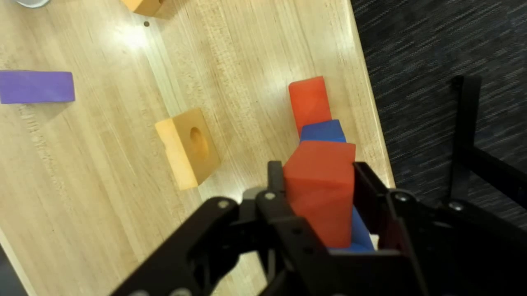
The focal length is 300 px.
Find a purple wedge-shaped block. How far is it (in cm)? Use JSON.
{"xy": [28, 86], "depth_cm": 35.7}
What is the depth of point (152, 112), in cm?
37.8
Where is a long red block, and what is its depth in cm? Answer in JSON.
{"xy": [308, 93], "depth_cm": 29.9}
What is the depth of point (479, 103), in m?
1.208
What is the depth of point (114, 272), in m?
0.460
